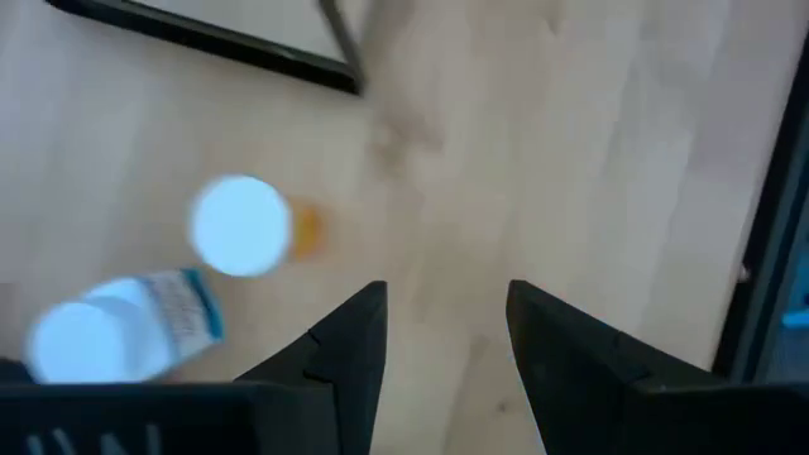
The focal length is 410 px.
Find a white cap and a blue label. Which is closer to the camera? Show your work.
White cap: pixel (240, 225), depth ≈ 18.3 cm
Blue label: pixel (190, 311), depth ≈ 21.8 cm
Comparison: 18.3 < 21.8
Closer: white cap
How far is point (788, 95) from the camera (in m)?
0.245
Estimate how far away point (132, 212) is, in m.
0.254
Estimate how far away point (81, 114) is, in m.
0.255
